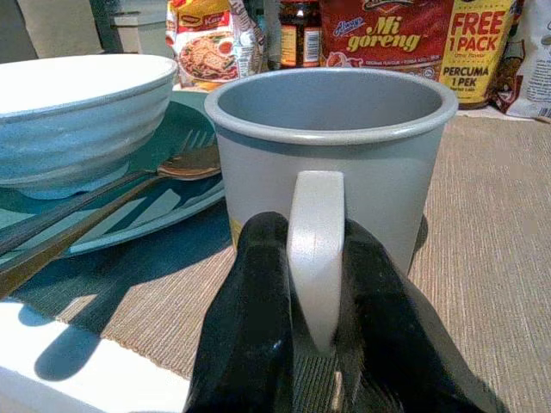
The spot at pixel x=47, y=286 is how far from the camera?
15.0 centimetres
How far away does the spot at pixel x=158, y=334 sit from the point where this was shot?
12.8 centimetres
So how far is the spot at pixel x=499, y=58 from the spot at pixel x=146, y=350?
36.8 centimetres
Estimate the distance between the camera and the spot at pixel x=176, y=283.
14.9 centimetres
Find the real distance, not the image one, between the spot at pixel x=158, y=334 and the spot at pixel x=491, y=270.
13.9 centimetres
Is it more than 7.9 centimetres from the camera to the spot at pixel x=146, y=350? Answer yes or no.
Yes
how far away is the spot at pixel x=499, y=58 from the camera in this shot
31.9 centimetres
